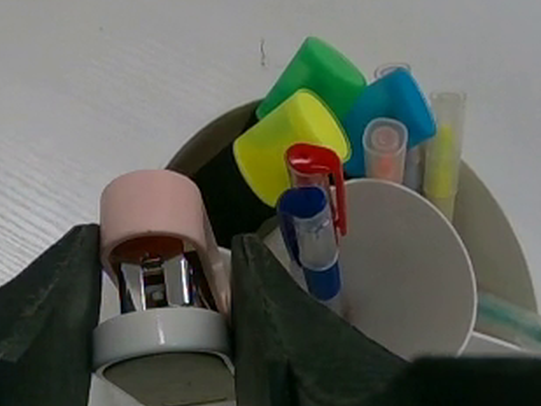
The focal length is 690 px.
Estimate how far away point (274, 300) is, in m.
0.102
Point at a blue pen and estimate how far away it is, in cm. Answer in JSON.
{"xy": [307, 226], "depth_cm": 16.1}
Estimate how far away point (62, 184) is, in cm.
31.0
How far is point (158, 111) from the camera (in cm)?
33.5
